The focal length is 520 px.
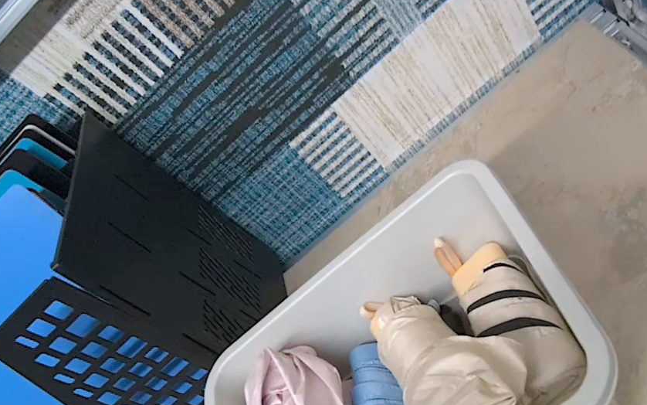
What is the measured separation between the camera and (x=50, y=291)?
17.14 inches

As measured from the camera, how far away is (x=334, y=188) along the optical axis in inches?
28.94

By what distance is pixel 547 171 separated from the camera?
1.713ft

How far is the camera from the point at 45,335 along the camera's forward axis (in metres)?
0.454

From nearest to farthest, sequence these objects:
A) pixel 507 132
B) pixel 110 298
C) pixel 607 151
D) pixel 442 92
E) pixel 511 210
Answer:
1. pixel 511 210
2. pixel 110 298
3. pixel 607 151
4. pixel 507 132
5. pixel 442 92

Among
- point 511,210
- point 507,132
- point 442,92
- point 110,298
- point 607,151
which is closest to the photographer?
point 511,210

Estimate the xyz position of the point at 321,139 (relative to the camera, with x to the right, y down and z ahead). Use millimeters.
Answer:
(6, -70, 701)

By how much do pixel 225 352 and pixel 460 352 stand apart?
219 millimetres

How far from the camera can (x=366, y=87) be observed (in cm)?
67.4

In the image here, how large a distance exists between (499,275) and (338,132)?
1.153 feet

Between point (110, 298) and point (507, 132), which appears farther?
point (507, 132)

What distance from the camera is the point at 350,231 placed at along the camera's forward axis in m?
0.699

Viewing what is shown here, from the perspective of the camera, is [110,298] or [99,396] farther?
[99,396]

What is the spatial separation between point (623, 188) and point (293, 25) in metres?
0.391

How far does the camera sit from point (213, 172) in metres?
0.705

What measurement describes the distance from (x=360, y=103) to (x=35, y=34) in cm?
32.9

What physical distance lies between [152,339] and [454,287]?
10.42 inches

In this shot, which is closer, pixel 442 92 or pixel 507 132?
pixel 507 132

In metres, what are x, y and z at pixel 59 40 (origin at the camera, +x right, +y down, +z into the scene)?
(-0.246, -0.140, 0.613)

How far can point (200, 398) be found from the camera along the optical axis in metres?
0.526

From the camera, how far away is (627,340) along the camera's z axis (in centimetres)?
36.9

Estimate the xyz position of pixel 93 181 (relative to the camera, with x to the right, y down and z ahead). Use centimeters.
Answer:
(-20.1, -1.2, 54.5)

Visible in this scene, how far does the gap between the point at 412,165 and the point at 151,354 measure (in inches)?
14.53
